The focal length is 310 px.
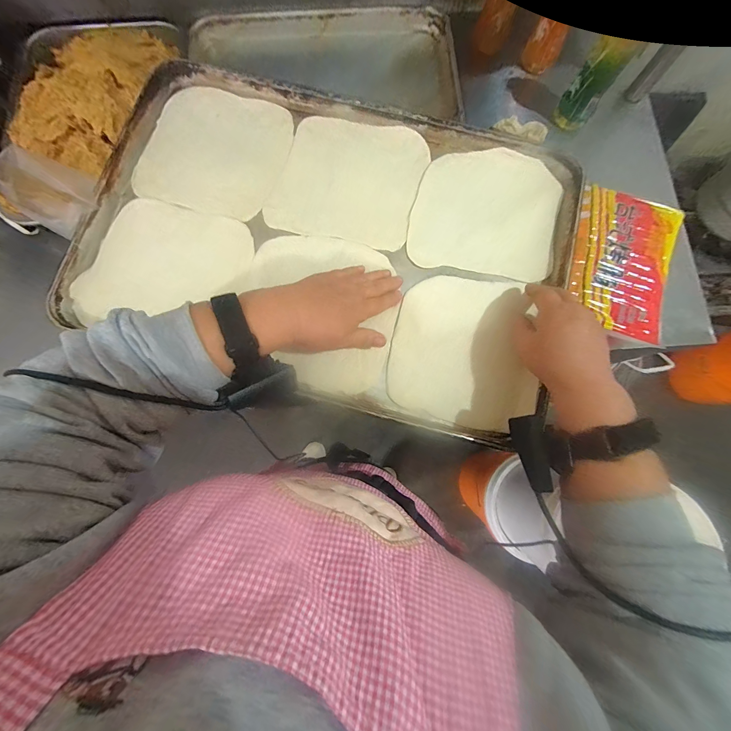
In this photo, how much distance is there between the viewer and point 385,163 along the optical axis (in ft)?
1.424

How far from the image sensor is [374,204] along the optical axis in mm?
421

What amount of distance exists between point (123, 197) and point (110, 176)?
0.025m

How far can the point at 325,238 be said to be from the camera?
40.8cm

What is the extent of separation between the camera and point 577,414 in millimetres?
275

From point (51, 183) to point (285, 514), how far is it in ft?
1.564

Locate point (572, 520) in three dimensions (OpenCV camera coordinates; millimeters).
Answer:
(179, 134, 271)

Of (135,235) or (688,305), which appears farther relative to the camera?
(688,305)

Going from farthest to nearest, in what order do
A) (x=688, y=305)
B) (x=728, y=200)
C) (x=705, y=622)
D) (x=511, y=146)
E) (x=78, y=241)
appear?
(x=728, y=200) > (x=688, y=305) > (x=511, y=146) > (x=78, y=241) > (x=705, y=622)

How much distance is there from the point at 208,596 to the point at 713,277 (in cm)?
161.0

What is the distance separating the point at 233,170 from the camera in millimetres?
426

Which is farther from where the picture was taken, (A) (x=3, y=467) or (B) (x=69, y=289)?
(B) (x=69, y=289)

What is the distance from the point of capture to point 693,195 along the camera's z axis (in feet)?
3.627

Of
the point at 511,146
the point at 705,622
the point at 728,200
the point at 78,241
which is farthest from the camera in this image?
the point at 728,200

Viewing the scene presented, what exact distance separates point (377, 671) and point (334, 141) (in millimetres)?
548

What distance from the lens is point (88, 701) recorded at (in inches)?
4.84

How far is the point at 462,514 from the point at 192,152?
50.18 inches

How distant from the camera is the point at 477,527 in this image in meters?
1.120

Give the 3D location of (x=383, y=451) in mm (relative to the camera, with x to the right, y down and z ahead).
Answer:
(71, 346, 1264)

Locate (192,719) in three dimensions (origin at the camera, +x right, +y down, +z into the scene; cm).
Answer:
(-6.5, 13.2, 11.7)

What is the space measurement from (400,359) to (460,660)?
0.903ft

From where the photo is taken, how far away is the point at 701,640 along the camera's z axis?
0.655 feet

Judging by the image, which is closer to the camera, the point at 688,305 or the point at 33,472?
the point at 33,472
